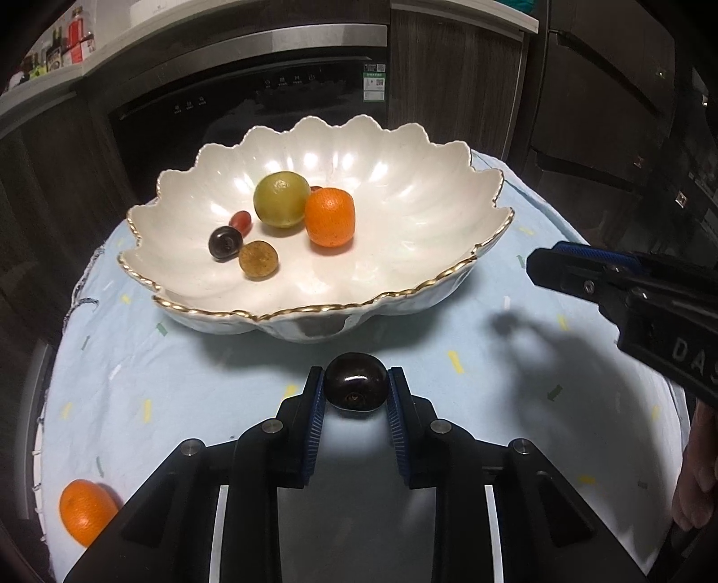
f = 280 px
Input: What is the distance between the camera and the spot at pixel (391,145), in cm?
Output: 24.8 cm.
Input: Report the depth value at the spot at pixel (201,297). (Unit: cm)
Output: The depth is 15.1 cm.
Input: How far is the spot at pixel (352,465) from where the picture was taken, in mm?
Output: The spot at pixel (352,465) sits about 114 mm away.
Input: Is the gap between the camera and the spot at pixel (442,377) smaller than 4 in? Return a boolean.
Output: False
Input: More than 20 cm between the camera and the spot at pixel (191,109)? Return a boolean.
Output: True
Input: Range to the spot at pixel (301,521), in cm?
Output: Estimated at 9.5 cm.
